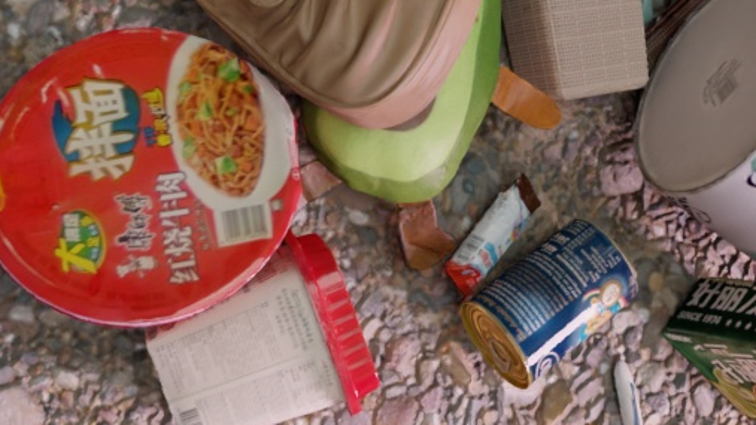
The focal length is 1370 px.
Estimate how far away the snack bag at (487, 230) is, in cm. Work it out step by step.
Edge pixels: (532, 186), (453, 284)
Real size: about 9.2 cm
Apparent size = sqrt((532 - 453)^2 + (284 - 186)^2) = 126 px
Distance from the camera = focal length * real size / apparent size = 1370 * 9.2 / 126 = 100.0 cm
